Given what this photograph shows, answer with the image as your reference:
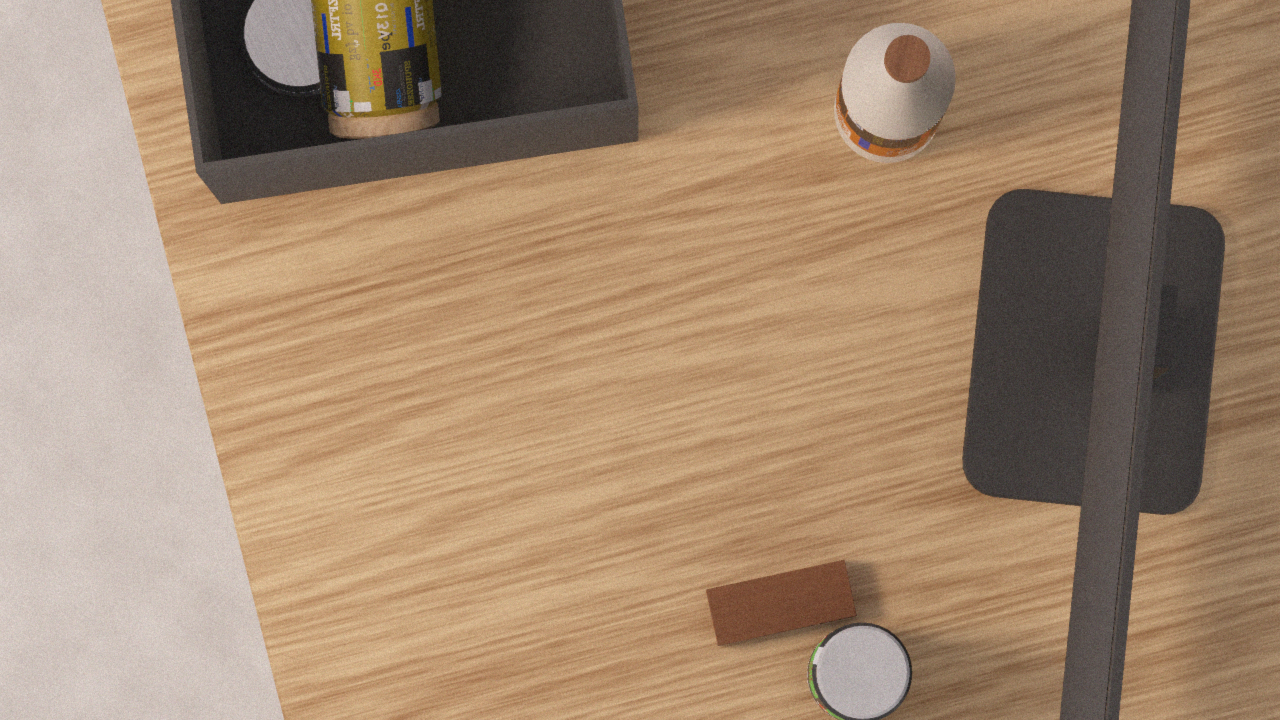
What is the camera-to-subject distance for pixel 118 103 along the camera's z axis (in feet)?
15.412

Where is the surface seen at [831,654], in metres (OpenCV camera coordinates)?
(0.131, 0.201, 3.721)

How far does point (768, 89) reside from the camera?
12.754 ft

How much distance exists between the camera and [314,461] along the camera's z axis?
386.9 cm

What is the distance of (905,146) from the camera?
3783mm

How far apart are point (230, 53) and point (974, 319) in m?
0.562

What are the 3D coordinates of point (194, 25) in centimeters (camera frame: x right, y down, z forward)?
(-31.0, -23.2, 379.5)

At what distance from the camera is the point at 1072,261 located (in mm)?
3869

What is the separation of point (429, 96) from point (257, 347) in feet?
0.748

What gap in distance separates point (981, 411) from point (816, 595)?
0.577 ft

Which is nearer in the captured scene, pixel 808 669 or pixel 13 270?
pixel 808 669

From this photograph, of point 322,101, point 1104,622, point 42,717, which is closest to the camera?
point 1104,622

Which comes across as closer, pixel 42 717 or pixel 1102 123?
pixel 1102 123

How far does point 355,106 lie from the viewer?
12.414 ft

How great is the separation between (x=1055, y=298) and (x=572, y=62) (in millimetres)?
382

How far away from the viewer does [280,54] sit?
3851mm

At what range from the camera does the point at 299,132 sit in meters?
3.882

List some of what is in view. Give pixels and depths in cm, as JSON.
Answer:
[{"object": "block", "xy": [781, 602], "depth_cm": 383.9}, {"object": "bottle", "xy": [894, 92], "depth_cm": 365.0}]
